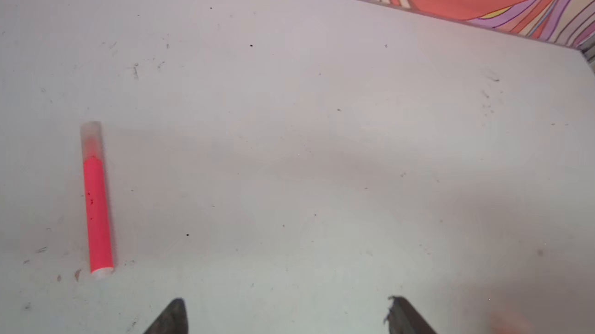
Distance between end-effector fingertips and the sixth pink pen in mm? Leave out the unit.
=> 238
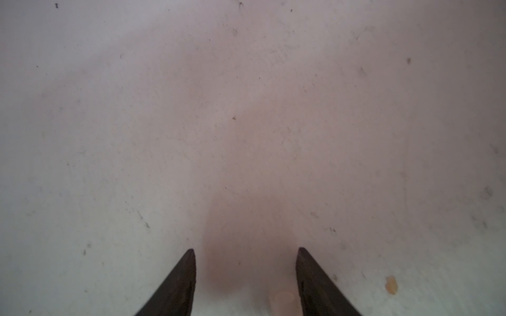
Distance between end-effector fingertips and the pale pen cap at (x=283, y=299) in mm? Leave out the unit.
=> 32
